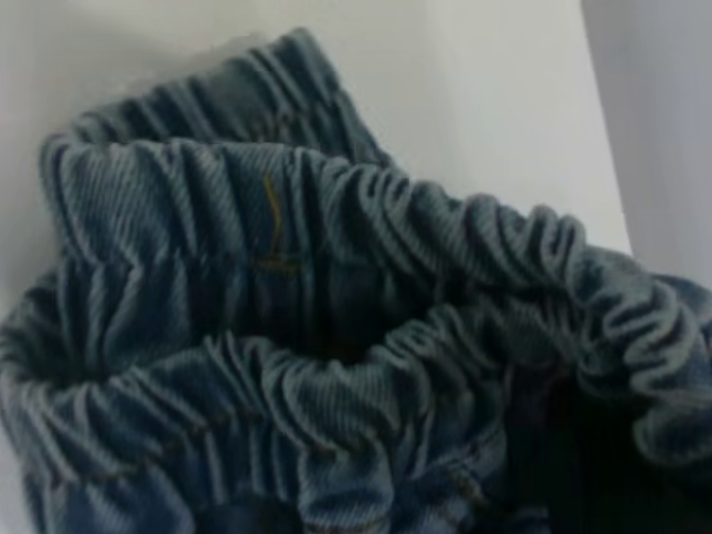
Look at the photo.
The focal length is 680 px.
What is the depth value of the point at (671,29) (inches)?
13.7

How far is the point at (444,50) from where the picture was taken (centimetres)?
25.7

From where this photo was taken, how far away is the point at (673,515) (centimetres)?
8.6

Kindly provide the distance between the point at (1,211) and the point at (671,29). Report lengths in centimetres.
32.6

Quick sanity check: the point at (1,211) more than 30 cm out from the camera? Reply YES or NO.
NO

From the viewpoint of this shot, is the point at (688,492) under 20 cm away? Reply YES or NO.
YES

